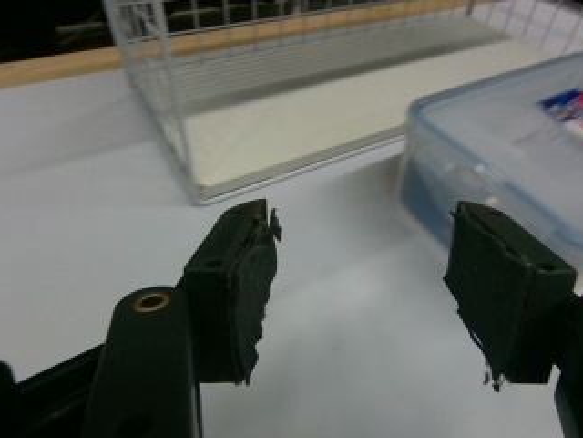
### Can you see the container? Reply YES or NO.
YES

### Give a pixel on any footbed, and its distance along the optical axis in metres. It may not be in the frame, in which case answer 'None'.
None

